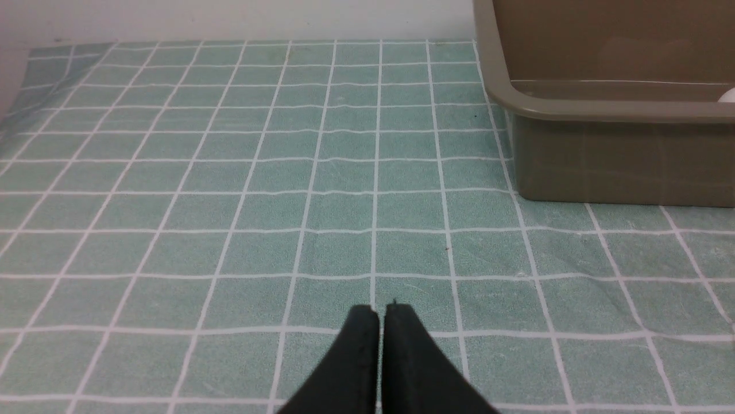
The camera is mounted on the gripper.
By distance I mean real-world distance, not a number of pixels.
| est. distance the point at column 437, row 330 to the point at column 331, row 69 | 31.3 centimetres. |
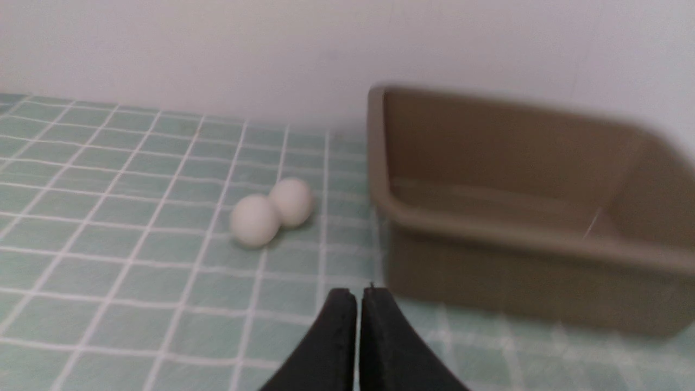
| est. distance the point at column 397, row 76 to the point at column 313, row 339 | 51.7 centimetres. |
